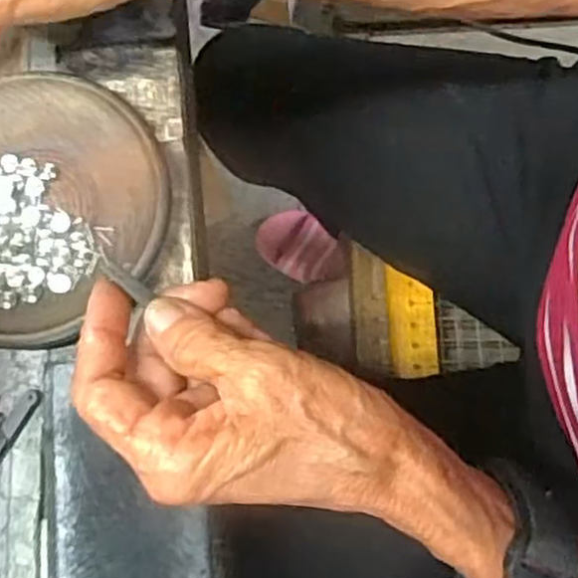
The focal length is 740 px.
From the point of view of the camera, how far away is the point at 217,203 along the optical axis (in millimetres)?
990

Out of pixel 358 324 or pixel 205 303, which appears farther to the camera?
pixel 358 324

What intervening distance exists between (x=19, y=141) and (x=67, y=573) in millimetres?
176

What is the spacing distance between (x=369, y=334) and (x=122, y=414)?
299 millimetres

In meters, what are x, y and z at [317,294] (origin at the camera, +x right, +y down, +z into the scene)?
(0.022, 0.003, 0.563)

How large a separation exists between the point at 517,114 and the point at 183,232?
240mm

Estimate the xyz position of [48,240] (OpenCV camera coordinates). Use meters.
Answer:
(-0.099, -0.021, 0.312)

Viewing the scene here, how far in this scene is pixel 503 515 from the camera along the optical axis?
0.25 meters

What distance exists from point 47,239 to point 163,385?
9.4 centimetres

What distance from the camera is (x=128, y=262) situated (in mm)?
305

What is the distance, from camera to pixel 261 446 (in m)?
0.23

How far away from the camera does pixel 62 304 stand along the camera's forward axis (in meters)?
0.30

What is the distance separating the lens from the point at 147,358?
265 mm

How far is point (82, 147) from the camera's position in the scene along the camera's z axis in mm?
321

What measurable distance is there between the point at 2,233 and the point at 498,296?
0.30 m

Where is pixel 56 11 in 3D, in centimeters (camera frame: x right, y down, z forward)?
(-8.2, -9.9, 26.1)

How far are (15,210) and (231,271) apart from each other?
2.094ft

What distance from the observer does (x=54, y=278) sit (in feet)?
1.01

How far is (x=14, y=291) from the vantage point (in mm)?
307
